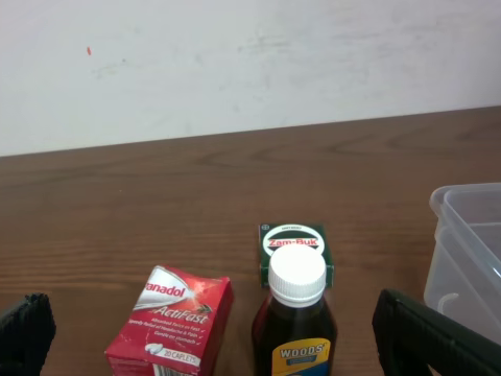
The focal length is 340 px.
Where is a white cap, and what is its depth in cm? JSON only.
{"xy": [296, 276], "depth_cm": 17.5}
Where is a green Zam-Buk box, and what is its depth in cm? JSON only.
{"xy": [278, 235], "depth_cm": 32.8}
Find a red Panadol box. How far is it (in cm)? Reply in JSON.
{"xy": [166, 344], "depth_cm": 23.5}
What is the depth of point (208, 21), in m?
0.515
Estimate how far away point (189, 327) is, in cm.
24.4
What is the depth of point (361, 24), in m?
0.512
